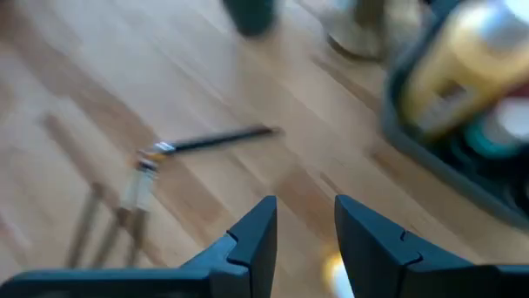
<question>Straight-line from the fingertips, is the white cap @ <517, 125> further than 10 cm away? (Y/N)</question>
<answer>Y</answer>
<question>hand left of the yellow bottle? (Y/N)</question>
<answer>Y</answer>
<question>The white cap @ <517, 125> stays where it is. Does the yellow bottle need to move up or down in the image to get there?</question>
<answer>Down</answer>
